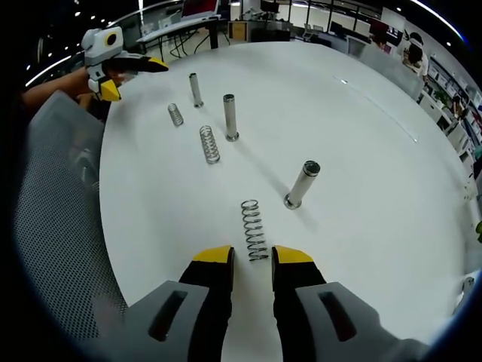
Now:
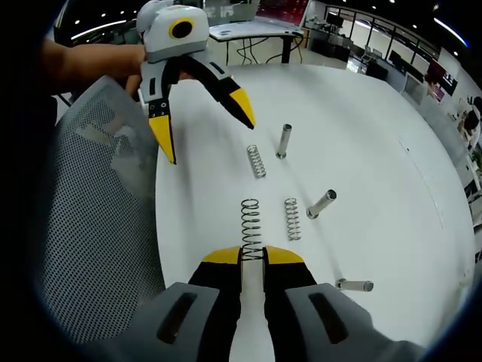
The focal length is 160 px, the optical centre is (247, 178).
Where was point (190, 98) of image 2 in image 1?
[127, 97]
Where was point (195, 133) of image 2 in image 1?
[129, 116]
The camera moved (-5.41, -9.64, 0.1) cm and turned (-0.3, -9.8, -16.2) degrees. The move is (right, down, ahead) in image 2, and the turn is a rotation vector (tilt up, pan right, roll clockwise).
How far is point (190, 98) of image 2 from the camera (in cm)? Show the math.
Same point in image 1: (127, 97)
Lens distortion: too large to triangulate
Depth ≈ 34.0 cm
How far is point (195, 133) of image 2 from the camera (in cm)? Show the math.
Same point in image 1: (129, 116)
Lens distortion: too large to triangulate
Depth ≈ 26.9 cm
